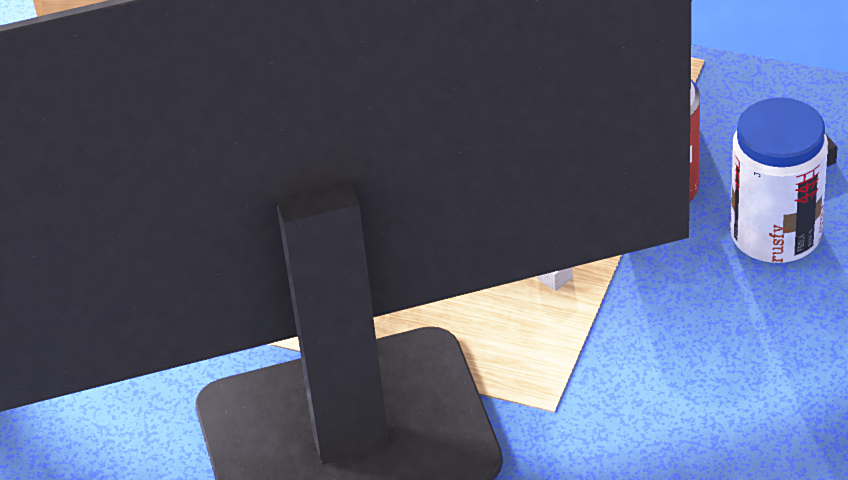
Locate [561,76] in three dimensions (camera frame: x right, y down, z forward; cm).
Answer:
(9.7, -11.6, 173.7)

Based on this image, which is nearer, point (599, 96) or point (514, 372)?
point (599, 96)

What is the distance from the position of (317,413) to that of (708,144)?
484mm

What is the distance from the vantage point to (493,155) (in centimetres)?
177.3

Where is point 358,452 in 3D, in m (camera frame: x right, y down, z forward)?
(-0.051, 0.166, 1.919)

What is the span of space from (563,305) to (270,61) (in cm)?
46.9

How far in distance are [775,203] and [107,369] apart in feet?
1.845

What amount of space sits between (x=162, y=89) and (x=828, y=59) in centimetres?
192.5

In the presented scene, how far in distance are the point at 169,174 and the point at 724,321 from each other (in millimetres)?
535

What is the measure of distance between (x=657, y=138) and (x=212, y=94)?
0.348 meters

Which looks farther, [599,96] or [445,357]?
[445,357]

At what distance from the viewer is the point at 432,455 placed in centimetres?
191.6

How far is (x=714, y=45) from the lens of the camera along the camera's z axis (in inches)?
135.93

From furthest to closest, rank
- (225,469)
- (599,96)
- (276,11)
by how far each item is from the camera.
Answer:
(225,469)
(599,96)
(276,11)

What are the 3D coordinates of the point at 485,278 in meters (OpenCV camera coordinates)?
(0.047, 0.029, 1.861)

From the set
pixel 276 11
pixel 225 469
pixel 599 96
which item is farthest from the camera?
pixel 225 469

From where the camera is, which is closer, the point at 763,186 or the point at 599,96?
the point at 599,96

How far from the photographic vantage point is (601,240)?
1867 millimetres

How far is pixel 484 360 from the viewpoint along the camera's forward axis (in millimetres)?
1994

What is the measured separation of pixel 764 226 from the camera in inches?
79.33

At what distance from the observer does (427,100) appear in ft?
5.635

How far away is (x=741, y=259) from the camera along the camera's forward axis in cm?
205.6

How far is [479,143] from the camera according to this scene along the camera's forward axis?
5.775 ft
